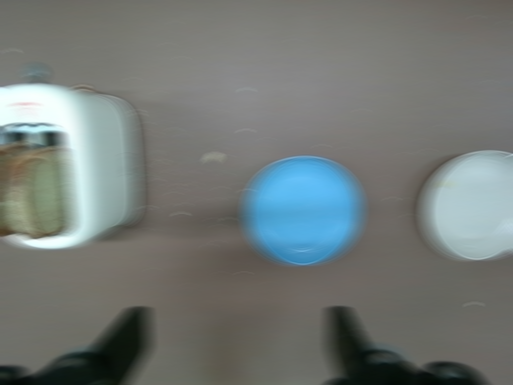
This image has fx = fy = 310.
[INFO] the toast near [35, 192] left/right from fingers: Left: 0.252 meters
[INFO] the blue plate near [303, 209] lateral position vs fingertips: Right: 0.091 meters
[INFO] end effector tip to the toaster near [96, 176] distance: 0.353 meters
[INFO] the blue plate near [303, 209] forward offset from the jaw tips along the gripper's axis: 0.409 meters
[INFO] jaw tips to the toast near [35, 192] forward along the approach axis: 0.202 meters
